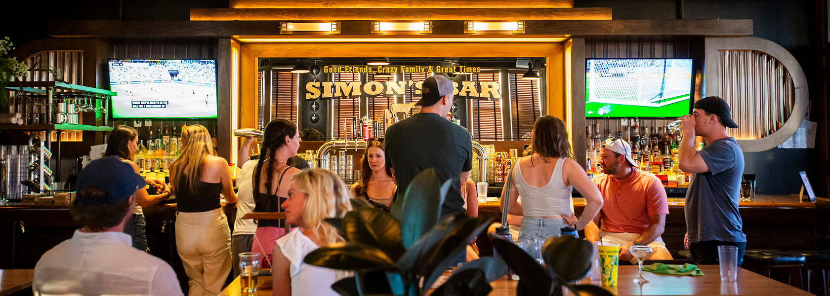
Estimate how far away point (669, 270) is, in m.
2.463
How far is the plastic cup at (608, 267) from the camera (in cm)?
218.8
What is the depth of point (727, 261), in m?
2.293
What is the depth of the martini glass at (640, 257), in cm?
229.1
